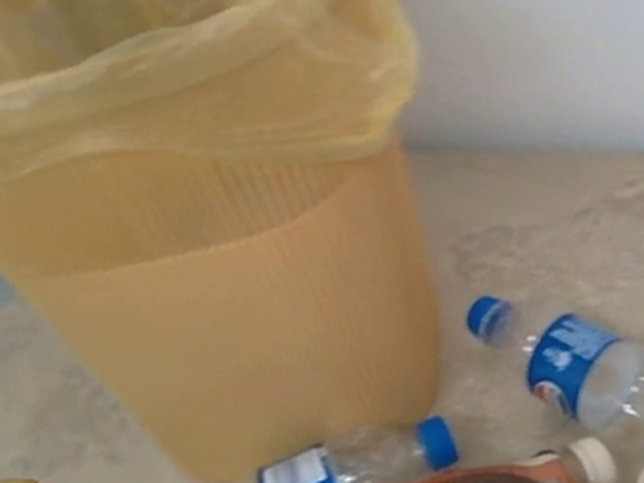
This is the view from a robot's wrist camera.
<question>What depth would a depth sensor at the camera report for the spot at pixel <213, 68>? A rough figure will do.</question>
<answer>31 cm</answer>
<question>Determine whether the spot at pixel <351, 286> is positioned farther from the camera than the spot at pixel <449, 409>. True or false?</question>
<answer>false</answer>
<question>camera to the spot at pixel <575, 426> distance pls
A rough figure will do.</question>
<answer>45 cm</answer>
<question>Tell me whether the spot at pixel <345, 213> is closer to the camera than the spot at pixel <125, 129>. True or false?</question>
<answer>false</answer>
<question>camera to the spot at pixel <284, 342> distance pls
A rough figure will do.</question>
<answer>41 cm</answer>
